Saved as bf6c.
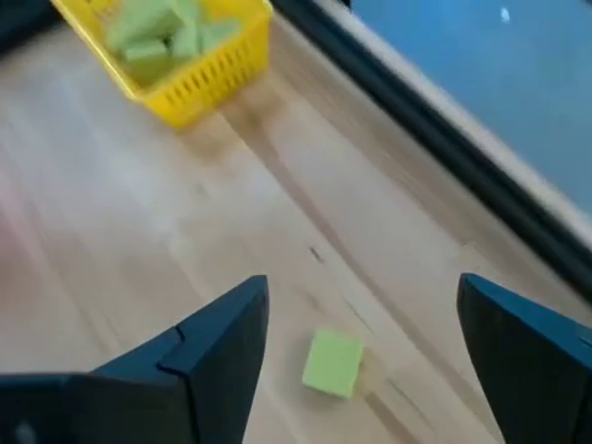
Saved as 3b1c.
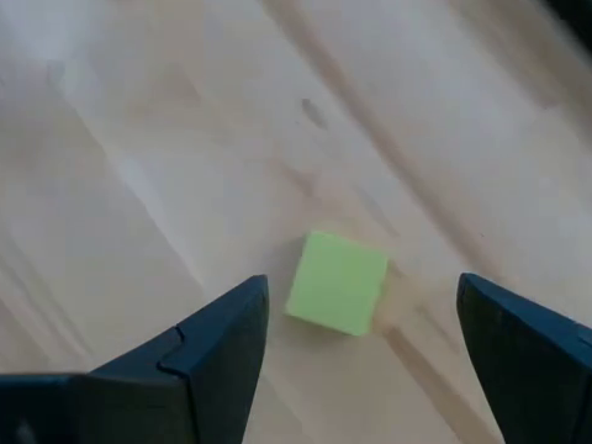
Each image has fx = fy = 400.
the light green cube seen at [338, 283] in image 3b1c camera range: 5.4 in
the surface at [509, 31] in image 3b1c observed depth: 6.3 in
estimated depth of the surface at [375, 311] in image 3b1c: 5.9 in
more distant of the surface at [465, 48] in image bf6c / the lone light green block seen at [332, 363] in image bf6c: the surface at [465, 48] in image bf6c
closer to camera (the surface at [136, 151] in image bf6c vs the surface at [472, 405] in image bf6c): the surface at [472, 405] in image bf6c
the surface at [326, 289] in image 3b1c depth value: 5.4 in
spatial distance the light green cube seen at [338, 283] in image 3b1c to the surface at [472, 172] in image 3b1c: 2.8 in
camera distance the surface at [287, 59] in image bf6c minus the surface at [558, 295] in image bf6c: 3.8 in
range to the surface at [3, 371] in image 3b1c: 6.2 in
